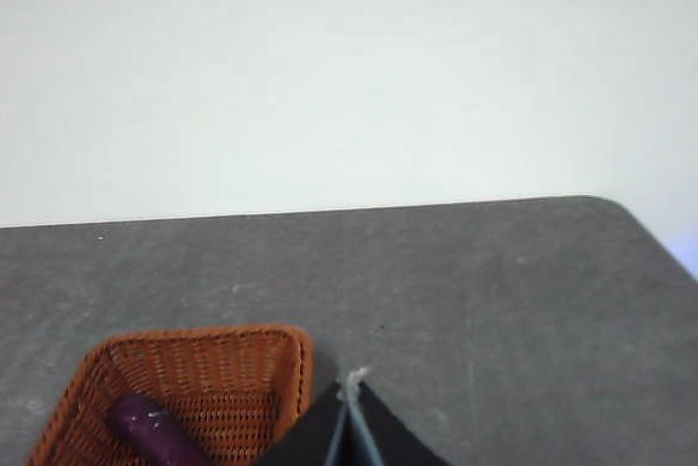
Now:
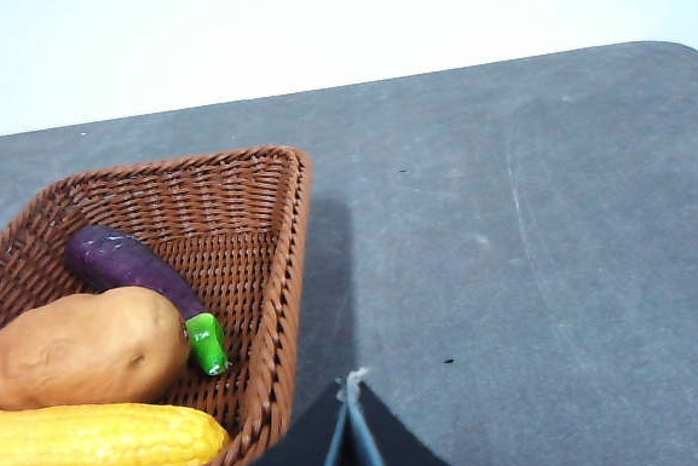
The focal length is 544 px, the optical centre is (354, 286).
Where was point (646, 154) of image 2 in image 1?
[576, 338]
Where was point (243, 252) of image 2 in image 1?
[250, 413]
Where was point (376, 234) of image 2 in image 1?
hidden
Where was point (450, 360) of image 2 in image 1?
out of view
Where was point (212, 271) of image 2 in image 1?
[225, 433]
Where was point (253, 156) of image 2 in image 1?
[264, 334]
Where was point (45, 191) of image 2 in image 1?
[92, 355]
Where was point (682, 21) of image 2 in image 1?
[626, 183]
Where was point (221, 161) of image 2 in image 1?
[238, 335]
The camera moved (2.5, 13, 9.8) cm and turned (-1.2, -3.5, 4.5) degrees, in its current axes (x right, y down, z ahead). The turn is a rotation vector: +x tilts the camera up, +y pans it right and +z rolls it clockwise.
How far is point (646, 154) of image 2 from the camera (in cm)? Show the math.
In image 1: (576, 338)
Lens distortion: small
With the camera's turn undone = (576, 338) rotated by (1.2, 3.5, -4.5) degrees = (618, 308)
Disparity in y = 308 - 154 = 154 px
Pixels from centre = 308 - 286 = 22 px
Depth = (focal length * move down - pixels from centre * move ahead) / disparity = (544 * 13 - 22 * 9.8) / 154 = (7072 - 215.6) / 154 = 6856.4 / 154 = 44.5 cm
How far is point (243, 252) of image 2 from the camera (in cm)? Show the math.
In image 1: (250, 413)
Lens distortion: small
With the camera's turn undone = (250, 413) rotated by (1.2, 3.5, -4.5) degrees = (294, 406)
Disparity in y = 406 - 252 = 154 px
Pixels from centre = 406 - 286 = 120 px
Depth = (focal length * move down - pixels from centre * move ahead) / disparity = (544 * 13 - 120 * 9.8) / 154 = (7072 - 1176) / 154 = 5896 / 154 = 38.3 cm
